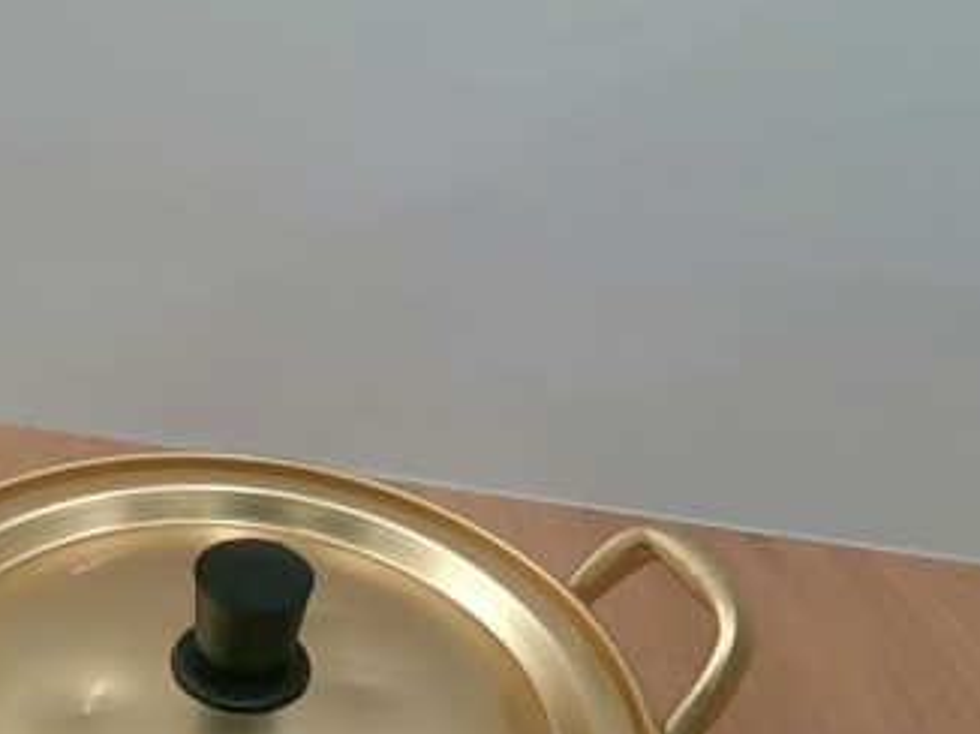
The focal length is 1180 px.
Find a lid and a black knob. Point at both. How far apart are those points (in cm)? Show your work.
Lid: pixel (10, 669), depth ≈ 22.9 cm
Black knob: pixel (238, 660), depth ≈ 22.2 cm
Difference across the image ≈ 4.6 cm
Depth difference = 22.9 - 22.2 = 0.7 cm
Straight-line distance = √(difference across the image² + depth difference²) = √(4.6² + 0.7²) = 4.7 cm
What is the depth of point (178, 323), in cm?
41.4
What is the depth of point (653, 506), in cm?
45.7
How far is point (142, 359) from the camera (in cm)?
42.1
